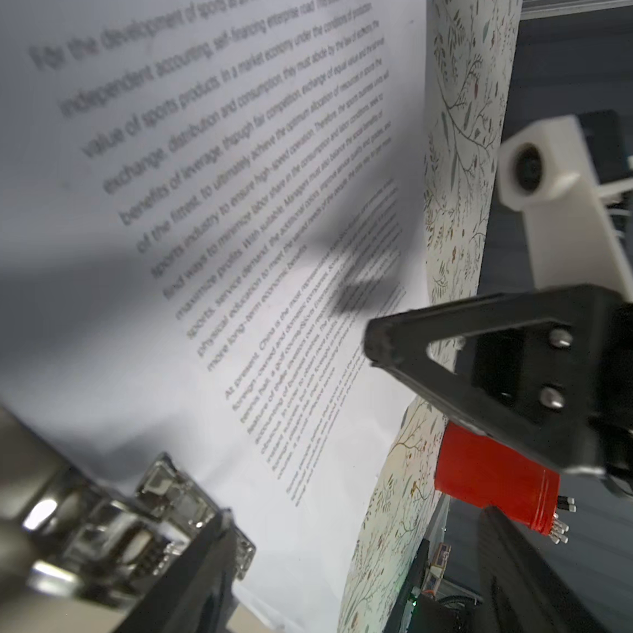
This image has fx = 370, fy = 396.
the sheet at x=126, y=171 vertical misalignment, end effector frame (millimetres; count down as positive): -78
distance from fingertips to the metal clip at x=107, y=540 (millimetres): 58
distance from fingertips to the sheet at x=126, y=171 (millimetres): 94
